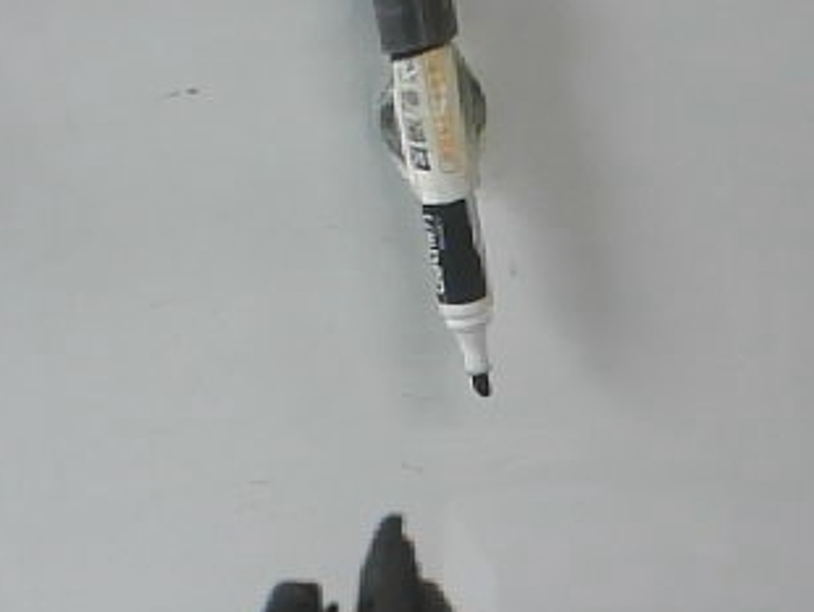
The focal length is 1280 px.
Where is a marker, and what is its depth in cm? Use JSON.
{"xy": [431, 98], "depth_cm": 32.7}
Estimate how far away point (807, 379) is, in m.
0.391
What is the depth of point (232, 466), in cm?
39.8
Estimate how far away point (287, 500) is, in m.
0.404
